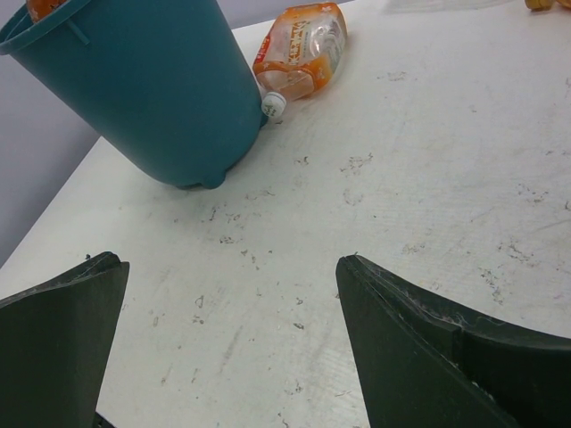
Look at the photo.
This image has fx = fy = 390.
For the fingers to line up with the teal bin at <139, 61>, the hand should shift 94 mm to the left.
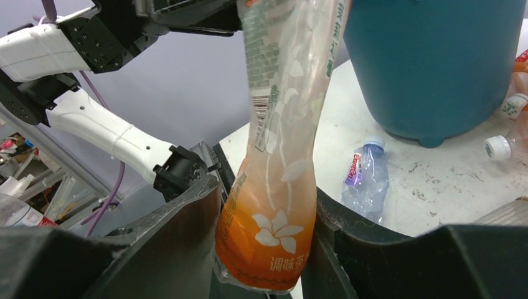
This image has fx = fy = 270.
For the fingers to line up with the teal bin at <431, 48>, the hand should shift 205 mm to the right.
